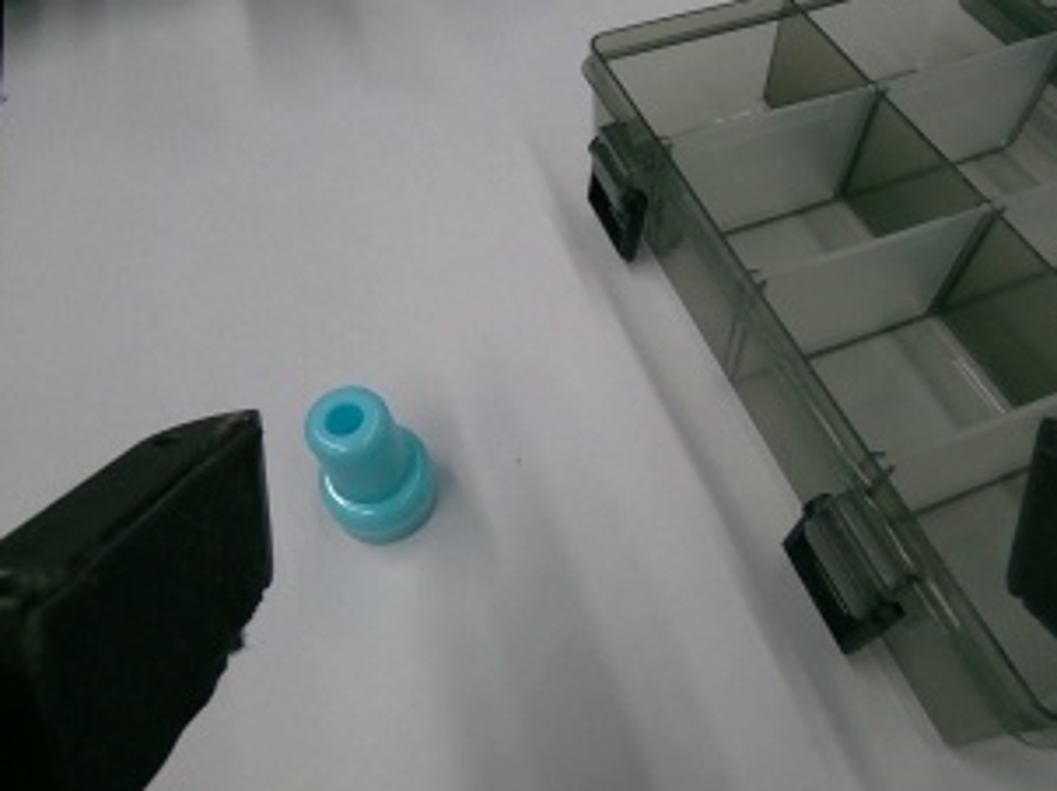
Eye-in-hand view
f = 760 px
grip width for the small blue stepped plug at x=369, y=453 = 2.6 cm
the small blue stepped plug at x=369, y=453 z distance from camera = 15.5 cm
